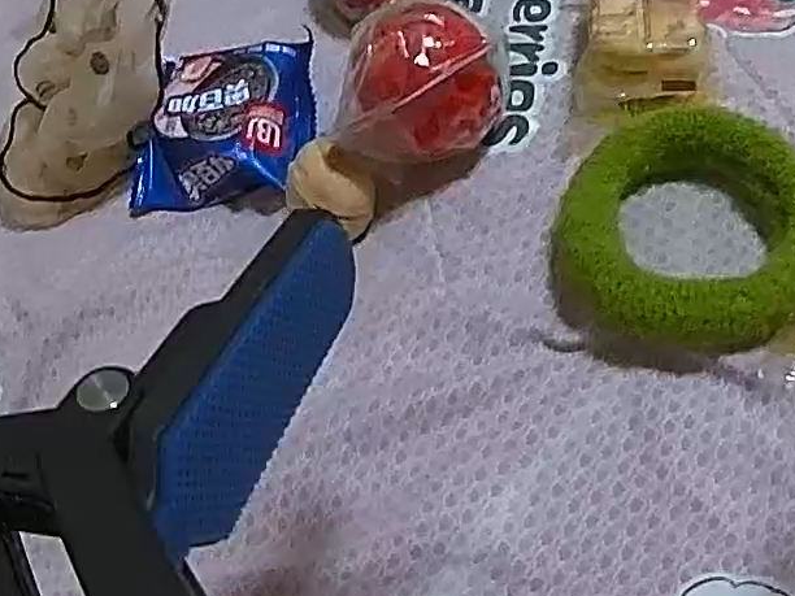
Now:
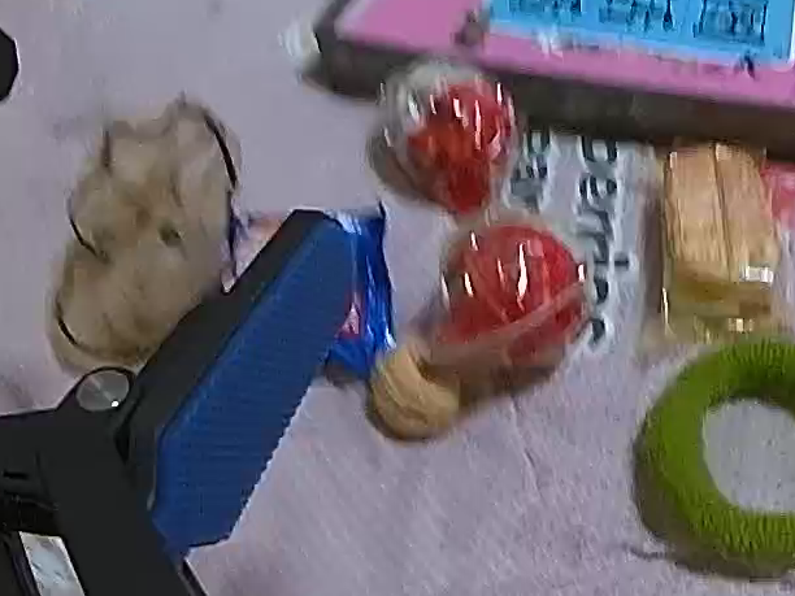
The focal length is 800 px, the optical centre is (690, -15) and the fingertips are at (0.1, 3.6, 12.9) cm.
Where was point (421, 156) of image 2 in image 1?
out of view
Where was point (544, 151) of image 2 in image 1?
out of view
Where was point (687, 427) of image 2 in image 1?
[602, 201]
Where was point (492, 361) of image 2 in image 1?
[400, 146]
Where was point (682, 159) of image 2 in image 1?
out of view
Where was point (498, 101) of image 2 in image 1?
out of view
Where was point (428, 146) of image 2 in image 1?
out of view
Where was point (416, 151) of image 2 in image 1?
out of view
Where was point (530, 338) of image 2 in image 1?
[434, 113]
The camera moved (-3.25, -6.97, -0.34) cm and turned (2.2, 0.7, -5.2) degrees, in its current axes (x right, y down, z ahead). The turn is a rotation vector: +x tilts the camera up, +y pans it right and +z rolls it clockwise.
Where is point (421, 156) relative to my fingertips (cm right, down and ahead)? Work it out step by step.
Same point in image 1: out of view, so can't triangulate
Depth ≈ 30.6 cm
Right of the camera ≈ -10.9 cm
Down from the camera ≈ 6.9 cm
Offset = (right, down, depth) - fingertips = (-10.9, 6.9, 30.6) - (0.1, 3.6, 12.9) = (-11.0, 3.3, 17.7) cm
Would the fingertips close on that exact spot? no
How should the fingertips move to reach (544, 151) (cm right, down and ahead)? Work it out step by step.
Same point in image 1: out of view, so can't triangulate
Depth ≈ 35.1 cm
Right of the camera ≈ -6.6 cm
Down from the camera ≈ 7.5 cm
Offset = (right, down, depth) - fingertips = (-6.6, 7.5, 35.1) - (0.1, 3.6, 12.9) = (-6.7, 3.9, 22.2) cm
Would the fingertips close on that exact spot? no
